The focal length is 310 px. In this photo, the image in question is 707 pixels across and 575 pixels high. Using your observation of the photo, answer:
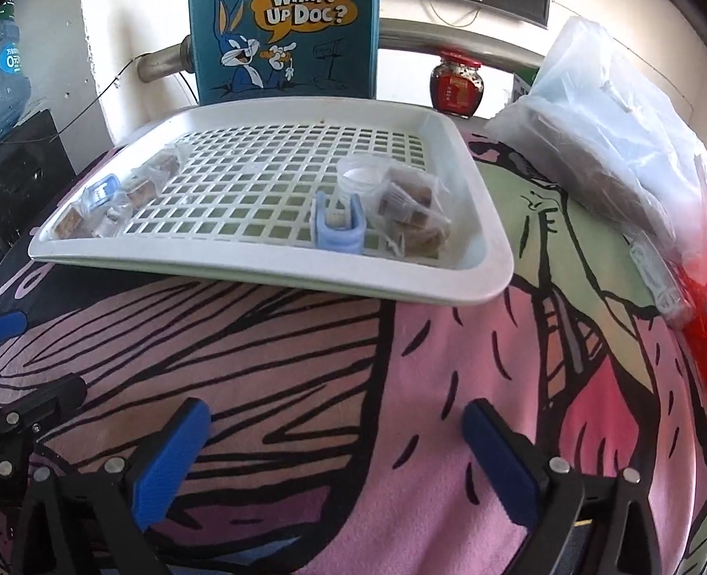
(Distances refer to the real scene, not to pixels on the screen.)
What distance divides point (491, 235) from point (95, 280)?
236 millimetres

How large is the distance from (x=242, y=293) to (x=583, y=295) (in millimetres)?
203

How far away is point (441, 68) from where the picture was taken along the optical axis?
1.147ft

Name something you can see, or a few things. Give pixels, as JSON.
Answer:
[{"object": "round clear lid", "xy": [359, 174]}, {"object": "plastic bag", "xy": [612, 141]}]

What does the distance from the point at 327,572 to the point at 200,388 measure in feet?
0.29

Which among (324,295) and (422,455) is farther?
(324,295)

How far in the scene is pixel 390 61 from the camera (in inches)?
16.50

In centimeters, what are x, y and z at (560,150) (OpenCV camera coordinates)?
(20.8, -14.1, 23.0)

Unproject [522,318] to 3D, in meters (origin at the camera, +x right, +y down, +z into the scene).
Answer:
(0.089, 0.014, 0.141)

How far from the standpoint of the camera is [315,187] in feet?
0.63

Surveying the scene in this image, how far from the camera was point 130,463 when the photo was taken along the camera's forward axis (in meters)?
0.06

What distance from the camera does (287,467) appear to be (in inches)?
3.68

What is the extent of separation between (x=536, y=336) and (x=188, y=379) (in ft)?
0.55

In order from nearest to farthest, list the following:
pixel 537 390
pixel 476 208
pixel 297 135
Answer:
pixel 537 390
pixel 476 208
pixel 297 135

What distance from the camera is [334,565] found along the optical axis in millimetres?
69

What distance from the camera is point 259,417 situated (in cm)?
10.5

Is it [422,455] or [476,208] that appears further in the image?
[476,208]

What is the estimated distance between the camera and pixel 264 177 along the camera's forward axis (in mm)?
202
